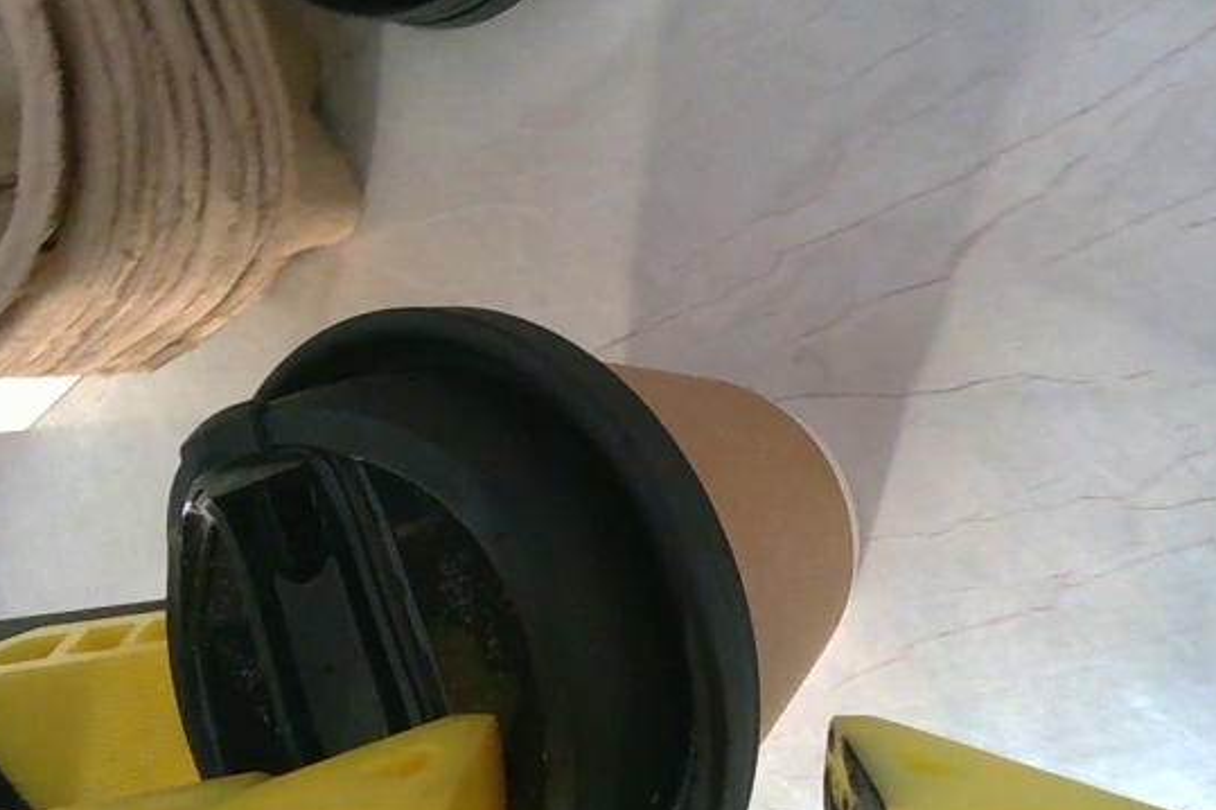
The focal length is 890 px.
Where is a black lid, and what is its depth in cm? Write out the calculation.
Location: (368, 531)
Opposite edges: (194, 436), (750, 786)
Span in pixels = √((750 − 194)² + (786 − 436)²) = 657 px
Real span ≈ 7.7 cm
Depth = focal length × real span ÷ span in pixels = 890 × 7.7 ÷ 657 = 10.4 cm
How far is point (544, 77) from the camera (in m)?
0.21
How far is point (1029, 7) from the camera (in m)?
0.15
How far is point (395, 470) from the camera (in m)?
0.09
